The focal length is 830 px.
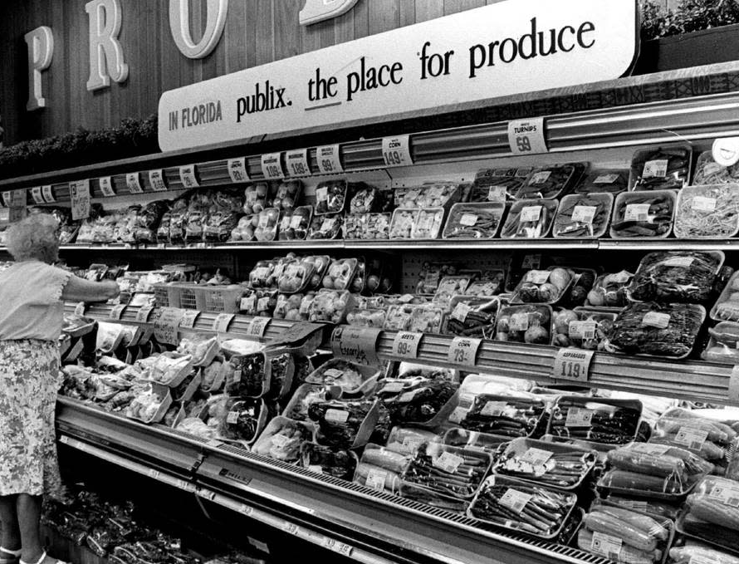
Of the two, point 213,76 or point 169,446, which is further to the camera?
point 213,76

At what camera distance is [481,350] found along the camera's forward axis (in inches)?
112

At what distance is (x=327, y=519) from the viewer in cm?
268

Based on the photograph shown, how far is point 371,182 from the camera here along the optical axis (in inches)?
163

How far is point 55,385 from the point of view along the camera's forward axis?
415 centimetres

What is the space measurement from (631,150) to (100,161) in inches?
154

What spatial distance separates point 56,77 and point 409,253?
4564 mm

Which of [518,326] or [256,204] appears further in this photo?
[256,204]

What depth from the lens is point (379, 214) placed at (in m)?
3.77

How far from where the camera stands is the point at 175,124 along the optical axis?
4955 mm

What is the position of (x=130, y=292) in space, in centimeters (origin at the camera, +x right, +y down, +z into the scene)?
(-144, 7, 500)

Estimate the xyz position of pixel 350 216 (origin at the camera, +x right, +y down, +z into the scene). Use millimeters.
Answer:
(-88, -309, 3922)

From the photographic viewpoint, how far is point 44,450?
4.08 metres

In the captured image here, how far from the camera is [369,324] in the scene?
3473 millimetres

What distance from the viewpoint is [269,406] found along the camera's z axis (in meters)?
3.54

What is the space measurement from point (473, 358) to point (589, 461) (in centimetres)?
53

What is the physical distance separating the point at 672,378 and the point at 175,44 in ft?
14.3

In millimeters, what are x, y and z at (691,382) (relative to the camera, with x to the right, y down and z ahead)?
(905, 283, 2328)

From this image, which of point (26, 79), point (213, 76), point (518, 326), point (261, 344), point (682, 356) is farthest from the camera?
point (26, 79)

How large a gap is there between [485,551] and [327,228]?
2.05 metres

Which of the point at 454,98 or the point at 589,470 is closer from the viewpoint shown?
the point at 589,470

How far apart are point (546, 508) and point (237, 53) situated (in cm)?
372

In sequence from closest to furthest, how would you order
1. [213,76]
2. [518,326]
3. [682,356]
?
[682,356]
[518,326]
[213,76]
